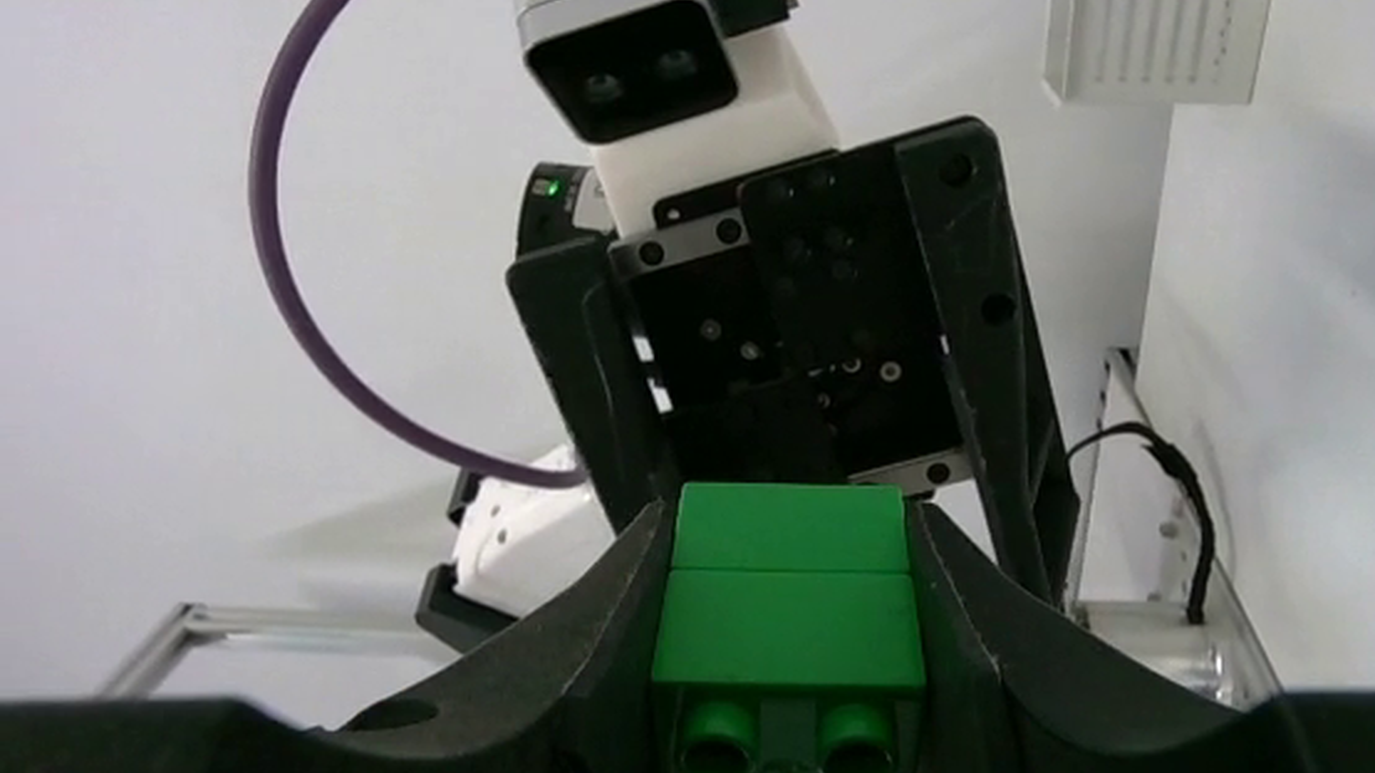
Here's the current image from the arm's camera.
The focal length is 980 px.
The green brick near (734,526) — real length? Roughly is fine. close to 3 centimetres
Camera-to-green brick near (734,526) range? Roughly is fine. The camera is 13 centimetres from the green brick near (734,526).
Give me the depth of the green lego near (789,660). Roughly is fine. I'd estimate 11 centimetres.
